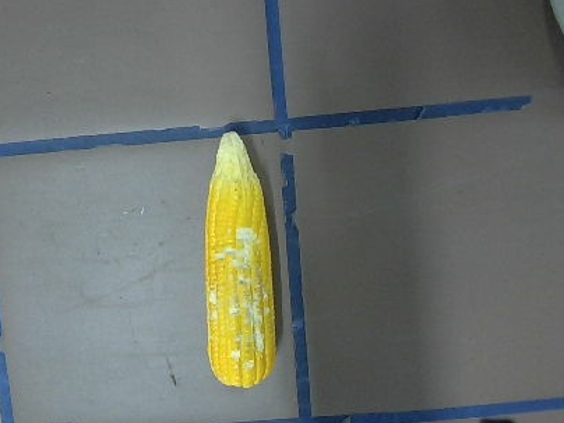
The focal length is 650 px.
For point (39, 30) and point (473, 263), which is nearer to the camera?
point (39, 30)

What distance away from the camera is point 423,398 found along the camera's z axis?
1.704 feet

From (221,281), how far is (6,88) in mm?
214

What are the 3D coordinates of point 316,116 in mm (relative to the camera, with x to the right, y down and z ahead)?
(25, -70, 481)

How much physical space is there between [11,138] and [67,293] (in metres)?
0.125

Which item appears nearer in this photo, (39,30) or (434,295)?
(39,30)

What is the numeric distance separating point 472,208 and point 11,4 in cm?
37.1

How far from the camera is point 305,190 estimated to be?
1.604 feet

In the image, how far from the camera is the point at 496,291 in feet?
1.671

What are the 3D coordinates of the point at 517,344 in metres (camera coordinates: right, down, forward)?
(0.180, 0.102, 0.517)

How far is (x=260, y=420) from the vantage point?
0.514 metres

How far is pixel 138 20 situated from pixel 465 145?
0.257m

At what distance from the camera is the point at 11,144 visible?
0.470 metres

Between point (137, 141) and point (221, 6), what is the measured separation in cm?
11.6

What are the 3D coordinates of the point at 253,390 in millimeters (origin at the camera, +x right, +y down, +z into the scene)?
(-23, 140, 510)

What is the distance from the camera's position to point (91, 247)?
48.5 centimetres

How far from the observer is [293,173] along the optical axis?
1.596 feet

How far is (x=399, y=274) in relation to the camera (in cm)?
50.3

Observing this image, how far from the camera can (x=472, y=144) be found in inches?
19.34

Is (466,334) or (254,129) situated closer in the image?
(254,129)

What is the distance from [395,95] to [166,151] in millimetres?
173
